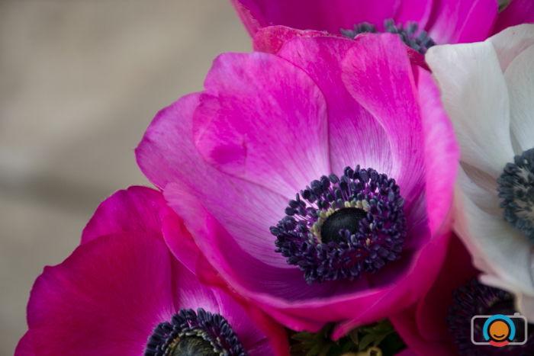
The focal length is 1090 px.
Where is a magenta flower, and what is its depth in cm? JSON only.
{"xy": [313, 176], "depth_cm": 24.8}
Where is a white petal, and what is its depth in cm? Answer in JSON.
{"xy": [474, 101], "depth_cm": 21.5}
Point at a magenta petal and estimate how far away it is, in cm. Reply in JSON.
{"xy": [207, 181], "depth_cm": 23.7}
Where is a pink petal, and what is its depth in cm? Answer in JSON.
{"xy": [390, 102], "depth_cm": 21.7}
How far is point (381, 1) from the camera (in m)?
0.279
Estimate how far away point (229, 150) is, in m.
0.233
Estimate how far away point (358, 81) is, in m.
0.219
